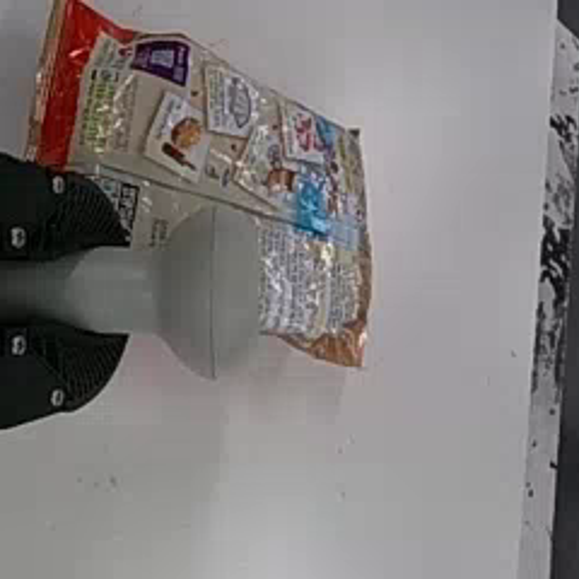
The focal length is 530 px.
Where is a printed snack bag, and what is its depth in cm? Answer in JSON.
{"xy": [150, 119], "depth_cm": 25.7}
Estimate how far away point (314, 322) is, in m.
0.296
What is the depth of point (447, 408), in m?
0.435
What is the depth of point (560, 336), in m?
1.913
